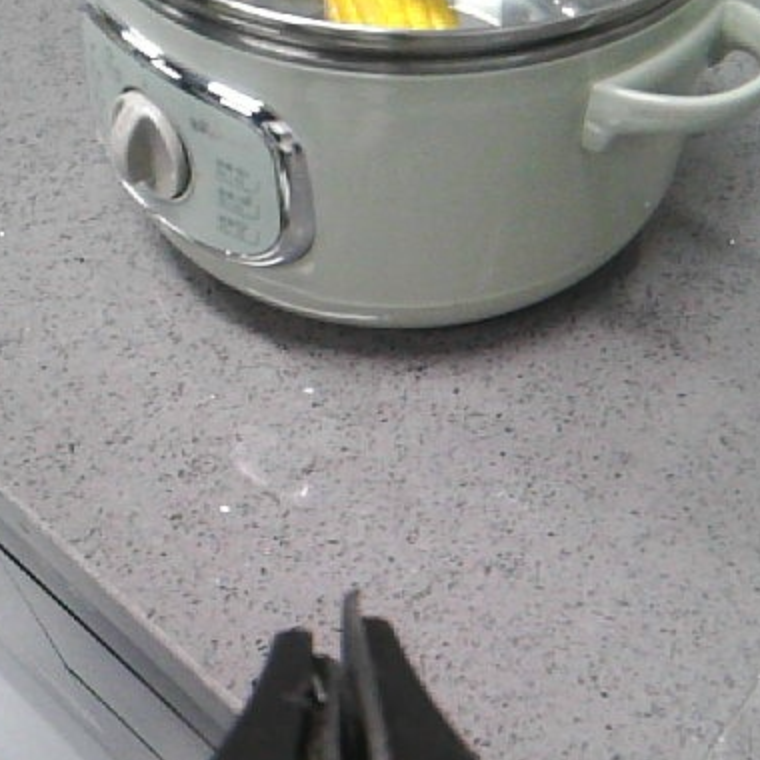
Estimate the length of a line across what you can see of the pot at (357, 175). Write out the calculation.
Physical size ≈ 20.8 cm
Edge pixels: (109, 151), (679, 151)
Size in pixels = 679 - 109 = 570 px
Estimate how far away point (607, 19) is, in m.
0.299
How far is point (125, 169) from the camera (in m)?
0.366
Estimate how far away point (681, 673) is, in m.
0.324
